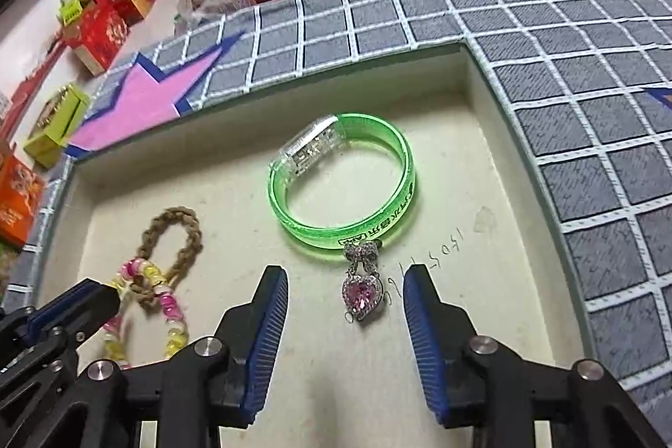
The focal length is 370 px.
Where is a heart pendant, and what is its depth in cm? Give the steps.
Position in the image: (366, 295)
Opposite edges: (357, 242), (367, 317)
Span in the image = sqrt((367 - 357)^2 + (317 - 242)^2) = 76 px
Physical span: about 3.3 cm
Depth = focal length * physical span / span in the image = 370 * 3.3 / 76 = 16.1 cm
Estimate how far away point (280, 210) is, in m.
0.179
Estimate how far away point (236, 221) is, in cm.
19.7
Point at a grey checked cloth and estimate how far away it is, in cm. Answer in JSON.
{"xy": [624, 86], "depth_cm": 18.0}
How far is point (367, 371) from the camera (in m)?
0.138
